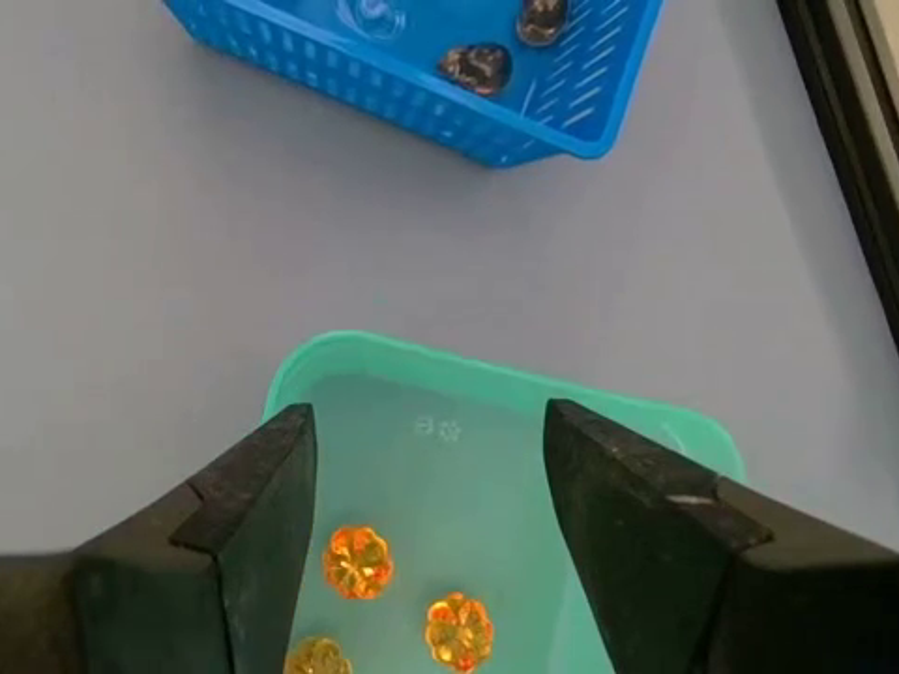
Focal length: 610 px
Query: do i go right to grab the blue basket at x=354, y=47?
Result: Nope
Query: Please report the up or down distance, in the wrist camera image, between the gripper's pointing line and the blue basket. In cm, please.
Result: 7.2 up
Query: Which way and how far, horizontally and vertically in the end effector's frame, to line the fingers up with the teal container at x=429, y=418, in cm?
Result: 1.0 to the right, 4.6 down
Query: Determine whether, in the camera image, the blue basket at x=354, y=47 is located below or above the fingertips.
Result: Above
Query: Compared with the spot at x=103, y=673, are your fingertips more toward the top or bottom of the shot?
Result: Top
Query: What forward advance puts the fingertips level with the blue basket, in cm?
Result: 8.5
